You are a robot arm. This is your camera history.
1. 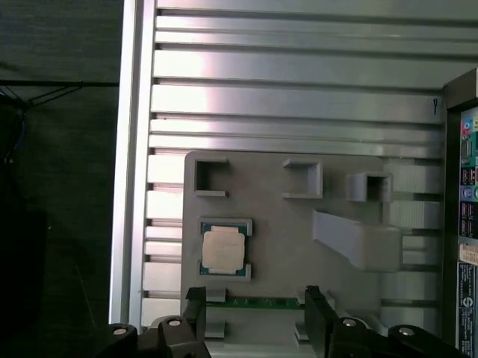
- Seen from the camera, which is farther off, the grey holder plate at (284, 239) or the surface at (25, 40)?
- the surface at (25, 40)
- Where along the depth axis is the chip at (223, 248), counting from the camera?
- 30.7 cm
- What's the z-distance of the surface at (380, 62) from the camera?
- 33.4 cm
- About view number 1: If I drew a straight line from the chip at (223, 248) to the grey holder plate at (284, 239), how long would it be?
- 6.7 cm
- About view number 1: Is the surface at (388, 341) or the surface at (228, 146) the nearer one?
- the surface at (388, 341)
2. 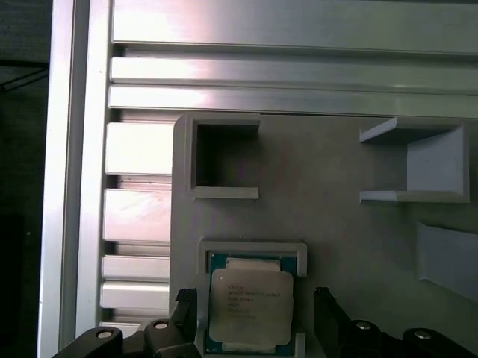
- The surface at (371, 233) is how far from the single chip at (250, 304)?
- 8.0 cm
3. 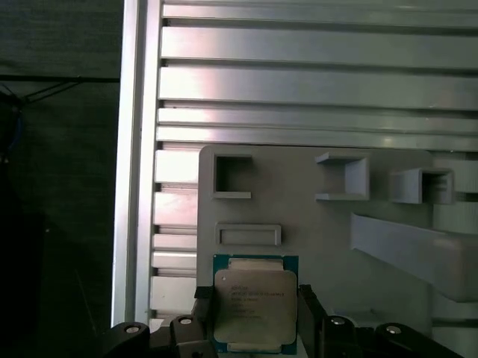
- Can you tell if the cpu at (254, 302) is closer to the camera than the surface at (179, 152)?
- yes
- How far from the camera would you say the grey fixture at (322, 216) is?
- 27.2 cm
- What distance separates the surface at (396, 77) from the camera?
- 28.2 cm
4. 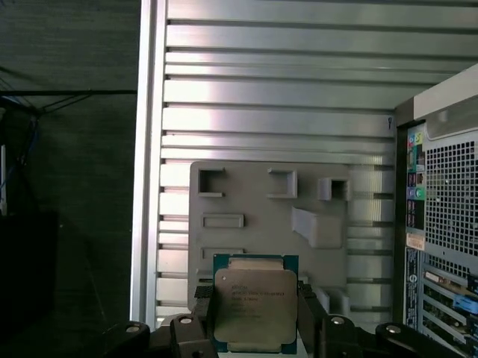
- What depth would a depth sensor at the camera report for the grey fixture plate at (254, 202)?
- 40.9 cm
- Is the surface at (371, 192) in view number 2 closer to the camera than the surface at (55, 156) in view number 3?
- yes
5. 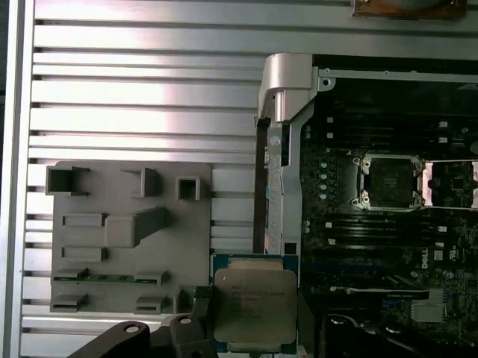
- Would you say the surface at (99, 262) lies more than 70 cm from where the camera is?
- no
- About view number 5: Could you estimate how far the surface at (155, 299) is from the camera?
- 39.7 cm
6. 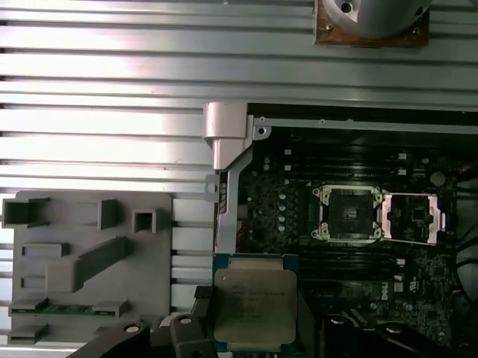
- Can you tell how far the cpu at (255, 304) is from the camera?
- 15.1 cm
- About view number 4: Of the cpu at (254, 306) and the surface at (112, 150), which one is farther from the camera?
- the surface at (112, 150)
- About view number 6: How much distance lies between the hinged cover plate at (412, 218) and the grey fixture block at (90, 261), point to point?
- 39.5 cm
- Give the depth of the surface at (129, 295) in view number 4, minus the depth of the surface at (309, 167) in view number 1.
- 94.2 cm
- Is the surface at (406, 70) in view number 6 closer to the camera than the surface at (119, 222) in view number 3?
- no
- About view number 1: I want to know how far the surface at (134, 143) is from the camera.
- 33.6 cm
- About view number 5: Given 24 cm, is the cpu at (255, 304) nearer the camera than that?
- yes
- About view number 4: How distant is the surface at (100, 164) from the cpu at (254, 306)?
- 127.9 cm
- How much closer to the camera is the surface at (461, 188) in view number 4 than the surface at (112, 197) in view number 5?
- 11.0 cm
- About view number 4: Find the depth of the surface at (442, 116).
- 32.6 cm
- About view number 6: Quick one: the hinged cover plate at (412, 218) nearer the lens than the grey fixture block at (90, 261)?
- no
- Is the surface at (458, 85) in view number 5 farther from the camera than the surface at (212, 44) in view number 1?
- no
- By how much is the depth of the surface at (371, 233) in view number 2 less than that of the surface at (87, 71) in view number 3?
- 98.5 cm
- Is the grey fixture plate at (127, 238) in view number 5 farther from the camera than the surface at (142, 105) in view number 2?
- yes
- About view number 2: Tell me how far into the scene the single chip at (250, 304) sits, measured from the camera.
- 15.3 cm
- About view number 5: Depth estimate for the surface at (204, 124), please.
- 41.8 cm
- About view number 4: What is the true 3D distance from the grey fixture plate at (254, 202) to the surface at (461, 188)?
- 23.4 cm
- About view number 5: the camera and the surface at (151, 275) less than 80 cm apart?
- yes
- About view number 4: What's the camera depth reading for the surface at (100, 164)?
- 127.3 cm
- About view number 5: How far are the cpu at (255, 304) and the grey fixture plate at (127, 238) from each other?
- 16.1 cm
